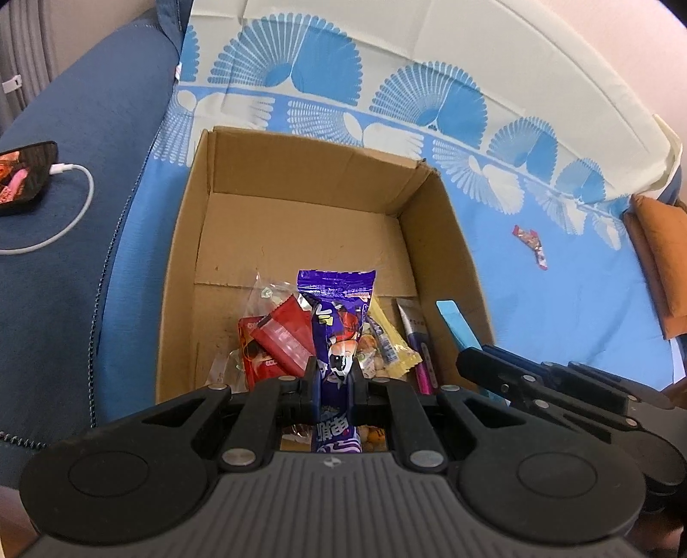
> Find the real distance, not the image one, between pixel (488,155) and pixel (600,358). (Unit: metres)
0.525 m
> What's the depth to pixel (460,183)? (Unit: metres)
0.588 m
> In terms of distance from the camera, by what margin does pixel (452,188) exceed pixel (214,318)? (Unit: metres)
0.265 m
